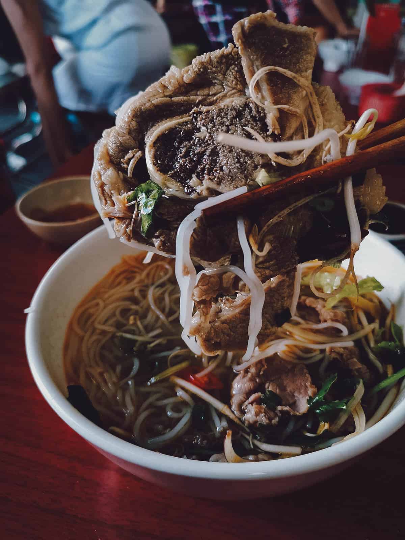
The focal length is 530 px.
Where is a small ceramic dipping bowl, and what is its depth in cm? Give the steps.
Position in the image: (59, 209)
Endpoints: (17, 213), (95, 208)
Apparent size = √((95 - 17)² + (213 - 208)²) = 78 px
Real size ≈ 8.0 cm
Depth = focal length · real size / apparent size = 530 · 8.0 / 78 = 54.4 cm
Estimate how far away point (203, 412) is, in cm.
36.8
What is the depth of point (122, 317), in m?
0.451
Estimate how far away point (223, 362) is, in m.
0.401
